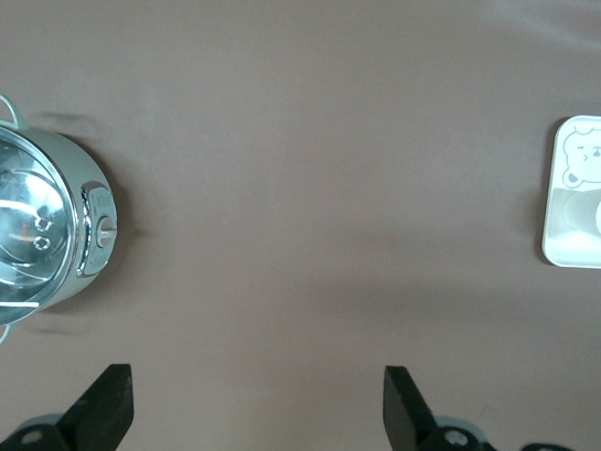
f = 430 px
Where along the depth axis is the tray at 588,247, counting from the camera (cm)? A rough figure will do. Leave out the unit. 65
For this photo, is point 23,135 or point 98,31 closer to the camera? point 23,135
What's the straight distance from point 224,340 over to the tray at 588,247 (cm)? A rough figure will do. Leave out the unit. 56
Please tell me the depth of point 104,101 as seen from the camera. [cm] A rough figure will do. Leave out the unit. 60
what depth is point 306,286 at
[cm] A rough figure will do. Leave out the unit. 64
